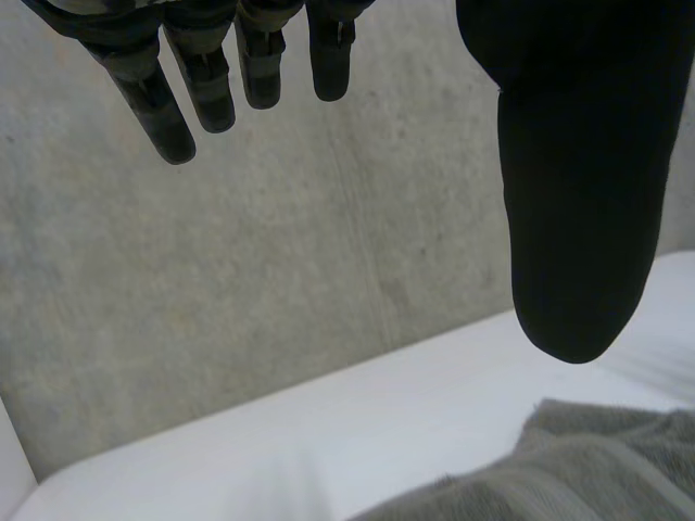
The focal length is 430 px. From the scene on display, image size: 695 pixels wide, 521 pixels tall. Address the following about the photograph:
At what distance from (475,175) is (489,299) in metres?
0.224

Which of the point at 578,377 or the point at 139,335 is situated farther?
the point at 139,335

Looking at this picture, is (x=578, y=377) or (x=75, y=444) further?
(x=75, y=444)

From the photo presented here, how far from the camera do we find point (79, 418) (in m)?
0.629

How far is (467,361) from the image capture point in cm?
63.4

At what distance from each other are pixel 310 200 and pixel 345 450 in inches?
14.68

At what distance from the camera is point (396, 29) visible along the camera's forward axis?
682mm

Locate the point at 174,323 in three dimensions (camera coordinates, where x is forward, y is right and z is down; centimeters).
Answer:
(64.8, -26.6, 9.1)

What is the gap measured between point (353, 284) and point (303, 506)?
0.356 meters

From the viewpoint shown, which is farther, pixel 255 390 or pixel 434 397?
pixel 255 390

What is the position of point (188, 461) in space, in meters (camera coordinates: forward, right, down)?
(0.548, -0.207, 0.257)

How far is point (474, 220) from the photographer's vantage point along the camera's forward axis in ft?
2.466

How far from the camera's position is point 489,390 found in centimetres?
54.5

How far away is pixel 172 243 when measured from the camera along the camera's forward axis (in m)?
0.636

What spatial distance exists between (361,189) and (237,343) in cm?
31.7

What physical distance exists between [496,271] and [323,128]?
397 millimetres

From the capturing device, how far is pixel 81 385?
0.626 m

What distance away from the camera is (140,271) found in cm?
63.0

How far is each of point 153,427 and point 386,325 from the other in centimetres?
40.2

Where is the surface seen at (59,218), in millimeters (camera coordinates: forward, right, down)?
(597, -409, -64)

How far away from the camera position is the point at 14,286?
59.2cm
